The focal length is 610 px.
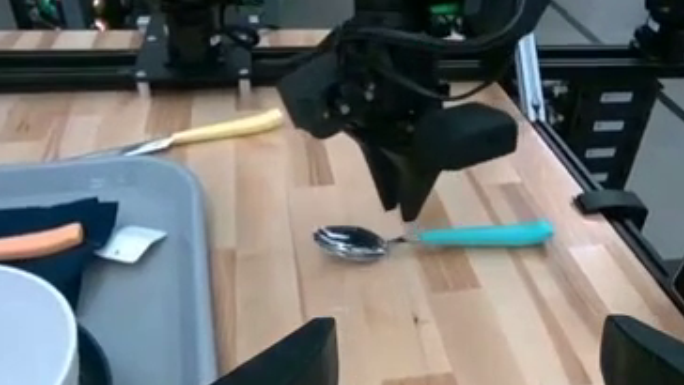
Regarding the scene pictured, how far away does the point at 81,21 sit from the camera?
2.077 metres

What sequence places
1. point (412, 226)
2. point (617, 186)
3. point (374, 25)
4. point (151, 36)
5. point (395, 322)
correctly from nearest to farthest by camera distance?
point (374, 25)
point (395, 322)
point (412, 226)
point (151, 36)
point (617, 186)

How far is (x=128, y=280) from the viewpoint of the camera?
1.458ft

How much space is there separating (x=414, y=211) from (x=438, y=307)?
0.235ft

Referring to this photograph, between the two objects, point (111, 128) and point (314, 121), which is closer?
point (314, 121)

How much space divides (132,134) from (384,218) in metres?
0.271

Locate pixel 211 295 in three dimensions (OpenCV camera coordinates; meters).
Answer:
(-0.084, 0.069, 0.412)

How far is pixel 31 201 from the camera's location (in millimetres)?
522

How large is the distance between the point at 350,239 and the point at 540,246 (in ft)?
0.509

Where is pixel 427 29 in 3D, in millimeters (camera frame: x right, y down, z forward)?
(53, -99, 377)

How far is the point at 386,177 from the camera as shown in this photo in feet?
1.436

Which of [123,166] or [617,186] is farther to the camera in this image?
[617,186]

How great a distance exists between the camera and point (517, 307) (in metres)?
0.423

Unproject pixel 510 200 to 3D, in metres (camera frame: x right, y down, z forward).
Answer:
(0.153, 0.007, 0.539)

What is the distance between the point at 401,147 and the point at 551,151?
10.79 inches

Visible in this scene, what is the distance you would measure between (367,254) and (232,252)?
102mm

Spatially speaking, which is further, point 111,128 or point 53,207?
point 111,128

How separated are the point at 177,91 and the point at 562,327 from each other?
1.612 ft

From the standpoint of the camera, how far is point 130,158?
547 millimetres

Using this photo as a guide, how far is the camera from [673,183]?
2.083 metres

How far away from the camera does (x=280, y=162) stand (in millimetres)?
586

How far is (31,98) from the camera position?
26.74 inches

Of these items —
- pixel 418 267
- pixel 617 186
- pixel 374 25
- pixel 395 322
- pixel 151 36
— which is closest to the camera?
pixel 374 25
